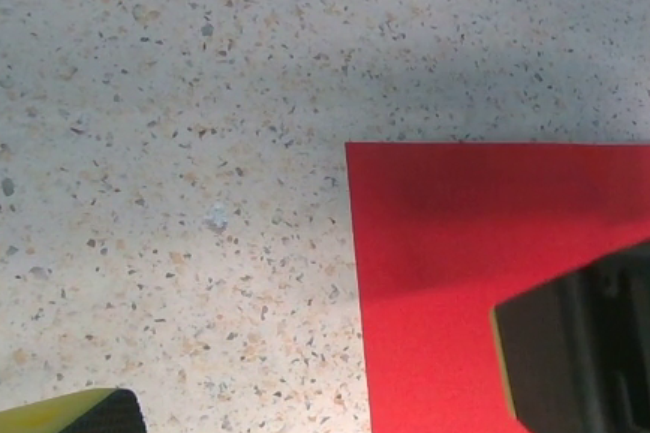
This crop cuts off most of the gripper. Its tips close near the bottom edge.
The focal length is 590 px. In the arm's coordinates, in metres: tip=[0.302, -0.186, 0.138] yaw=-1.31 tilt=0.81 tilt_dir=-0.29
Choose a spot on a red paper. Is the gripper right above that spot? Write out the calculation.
Red paper: at (463, 225)
Going straight down, the gripper lands at: (248, 365)
Offset right in the image ~ 0.088 m
Offset up in the image ~ 0.056 m
Image right, in the arm's axes = (cos(yaw), sin(yaw)) = (cos(-1.31), sin(-1.31)) = (0.258, -0.966)
Image up, in the arm's axes = (-sin(yaw), cos(yaw)) = (0.966, 0.258)
Move = offset right * image right + offset up * image up = 0.088 * (0.258, -0.966) + 0.056 * (0.966, 0.258) = (0.077, -0.071) m
Target = tip + move = (0.302, -0.186) + (0.077, -0.071) = (0.379, -0.257) m
Length of the move = sqrt(0.077**2 + (-0.071)**2) = 0.105 m
Lined up (within 0.02 m)? 0.105 >= 0.02, so no
